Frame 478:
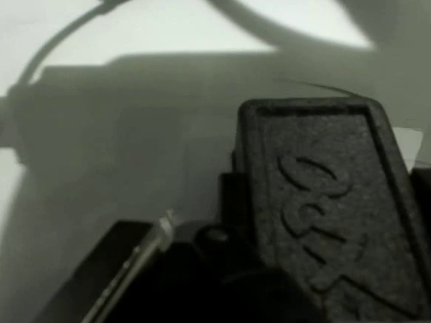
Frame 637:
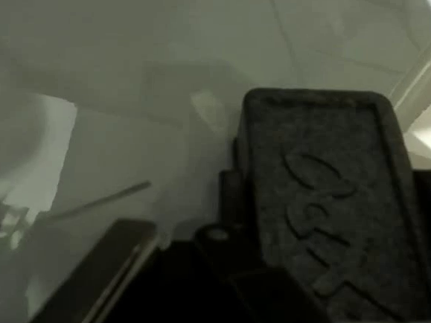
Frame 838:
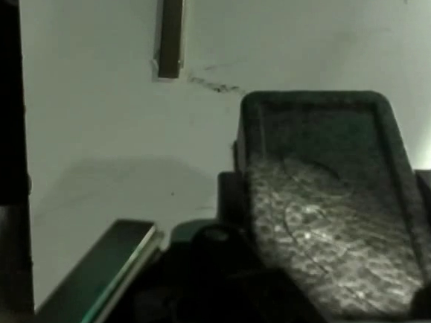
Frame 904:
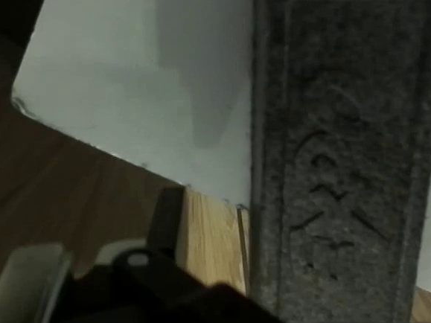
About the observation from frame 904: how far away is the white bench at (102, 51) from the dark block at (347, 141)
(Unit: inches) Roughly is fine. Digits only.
3

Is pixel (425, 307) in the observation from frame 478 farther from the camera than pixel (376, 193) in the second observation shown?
no

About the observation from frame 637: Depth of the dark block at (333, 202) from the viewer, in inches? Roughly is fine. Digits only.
6

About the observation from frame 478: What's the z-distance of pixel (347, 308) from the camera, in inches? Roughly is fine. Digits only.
5

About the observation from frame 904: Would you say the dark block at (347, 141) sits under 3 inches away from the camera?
no

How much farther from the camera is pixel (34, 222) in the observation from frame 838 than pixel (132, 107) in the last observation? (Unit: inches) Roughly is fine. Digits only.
4

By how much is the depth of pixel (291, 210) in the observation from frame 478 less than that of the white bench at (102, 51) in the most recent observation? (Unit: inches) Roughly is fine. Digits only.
1

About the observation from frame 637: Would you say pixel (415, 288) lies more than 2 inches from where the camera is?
yes

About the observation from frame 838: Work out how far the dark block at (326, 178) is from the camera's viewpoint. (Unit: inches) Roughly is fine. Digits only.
6

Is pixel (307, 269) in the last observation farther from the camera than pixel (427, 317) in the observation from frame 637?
yes

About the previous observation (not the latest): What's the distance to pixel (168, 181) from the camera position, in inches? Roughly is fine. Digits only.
10

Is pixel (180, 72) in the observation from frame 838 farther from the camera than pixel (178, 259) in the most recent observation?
yes

